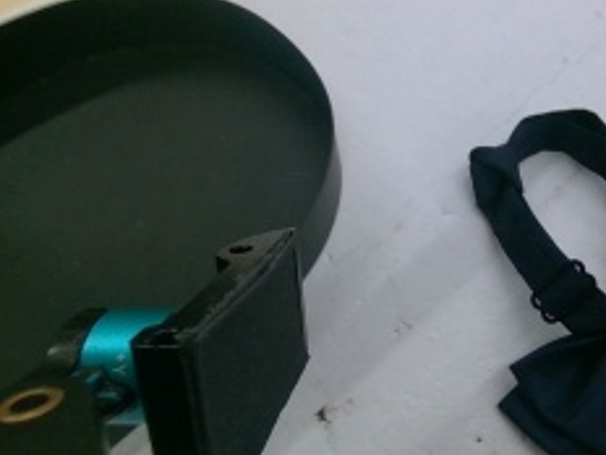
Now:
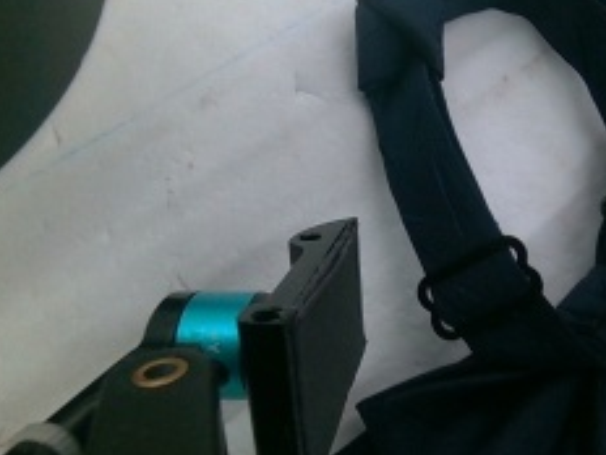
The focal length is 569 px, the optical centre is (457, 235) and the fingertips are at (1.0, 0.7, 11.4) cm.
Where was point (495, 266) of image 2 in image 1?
[569, 277]
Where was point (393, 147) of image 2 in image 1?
[503, 233]
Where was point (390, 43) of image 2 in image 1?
[491, 179]
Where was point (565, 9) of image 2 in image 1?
[584, 142]
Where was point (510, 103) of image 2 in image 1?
[564, 200]
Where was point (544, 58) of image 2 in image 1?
[579, 173]
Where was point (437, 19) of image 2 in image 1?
[514, 162]
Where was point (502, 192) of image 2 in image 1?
[569, 249]
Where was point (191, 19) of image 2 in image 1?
[384, 187]
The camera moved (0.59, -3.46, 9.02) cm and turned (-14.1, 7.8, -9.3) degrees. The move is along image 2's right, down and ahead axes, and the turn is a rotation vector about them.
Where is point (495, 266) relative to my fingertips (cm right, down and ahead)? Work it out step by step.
Match in image 1: (569, 277)
Lens distortion: small
Corrected for the turn = (569, 277) rotated by (14.1, -7.8, 9.3) degrees = (494, 148)
Disparity in y = 148 − 266 = -118 px
Pixels from centre = 148 − 235 = -87 px
Depth = (focal length × move down − pixels from centre × move ahead) ÷ disparity = (569 × (-3.46) − (-87) × 9.02) ÷ (-118) = (-1968.74 − (-784.74)) ÷ (-118) = -1184 ÷ (-118) = 10.0 cm
Right of the camera = (x − centre x) × depth ÷ focal length = (495 − 457) × 10.0 ÷ 569 = 0.7 cm
Down from the camera = (y − centre y) × depth ÷ focal length = (266 − 235) × 10.0 ÷ 569 = 0.5 cm
From the fingertips = (right, down, depth) − fingertips = (0.7, 0.5, 10.0) − (1.0, 0.7, 11.4) = (-0.3, -0.2, -1.4) cm
Between the fingers? yes
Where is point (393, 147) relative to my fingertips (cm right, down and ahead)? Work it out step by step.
Match in image 1: (503, 233)
Lens distortion: small
Corrected for the turn = (503, 233) rotated by (14.1, -7.8, 9.3) degrees = (437, 92)
Disparity in y = 92 − 147 = -55 px
Pixels from centre = 92 − 235 = -143 px
Depth = (focal length × move down − pixels from centre × move ahead) ÷ disparity = (569 × (-3.46) − (-143) × 9.02) ÷ (-55) = (-1968.74 − (-1289.86)) ÷ (-55) = -678.88 ÷ (-55) = 12.3 cm
Right of the camera = (x − centre x) × depth ÷ focal length = (393 − 457) × 12.3 ÷ 569 = -1.4 cm
Down from the camera = (y − centre y) × depth ÷ focal length = (147 − 235) × 12.3 ÷ 569 = -1.9 cm
From the fingertips = (right, down, depth) − fingertips = (-1.4, -1.9, 12.3) − (1.0, 0.7, 11.4) = (-2.4, -2.6, 0.9) cm
Between the fingers? no
